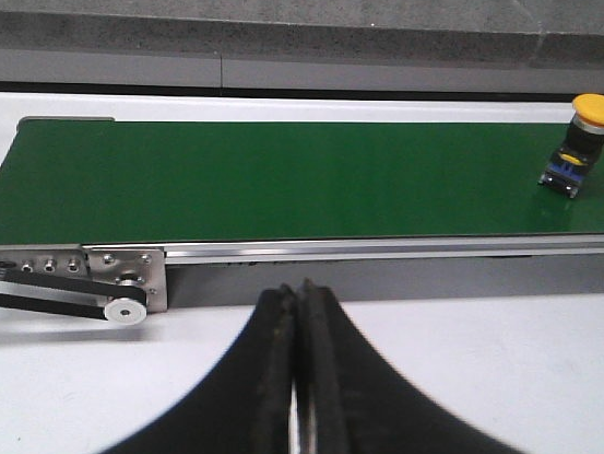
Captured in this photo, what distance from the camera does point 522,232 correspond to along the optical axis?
1.320 feet

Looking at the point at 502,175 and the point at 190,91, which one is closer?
the point at 502,175

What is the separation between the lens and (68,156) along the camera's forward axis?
1.381 ft

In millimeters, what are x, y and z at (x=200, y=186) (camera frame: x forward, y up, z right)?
(410, 31, -78)

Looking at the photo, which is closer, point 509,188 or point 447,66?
point 509,188

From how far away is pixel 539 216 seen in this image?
0.42 m

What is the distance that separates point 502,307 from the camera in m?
0.44

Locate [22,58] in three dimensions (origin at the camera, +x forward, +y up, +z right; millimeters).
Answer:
(582, 185, -308)

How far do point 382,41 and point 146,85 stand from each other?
280mm

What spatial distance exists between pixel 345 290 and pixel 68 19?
0.40 meters

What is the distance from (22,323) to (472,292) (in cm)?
34.7

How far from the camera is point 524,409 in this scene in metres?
0.38

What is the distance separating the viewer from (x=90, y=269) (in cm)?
36.5

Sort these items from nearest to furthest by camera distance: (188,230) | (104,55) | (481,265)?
(188,230), (481,265), (104,55)

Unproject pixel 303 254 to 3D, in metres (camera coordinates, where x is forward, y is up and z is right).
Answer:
(0.385, -0.020, 0.001)

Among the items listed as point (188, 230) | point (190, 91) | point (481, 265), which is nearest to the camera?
point (188, 230)

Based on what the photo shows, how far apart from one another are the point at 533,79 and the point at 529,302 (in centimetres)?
34.7

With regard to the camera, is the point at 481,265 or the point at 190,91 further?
the point at 190,91

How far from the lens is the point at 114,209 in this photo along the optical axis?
1.256 ft

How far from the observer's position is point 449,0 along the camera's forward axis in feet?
2.19

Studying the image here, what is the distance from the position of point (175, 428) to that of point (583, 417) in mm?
388

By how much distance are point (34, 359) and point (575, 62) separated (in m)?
0.66

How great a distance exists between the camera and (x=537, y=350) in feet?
1.35
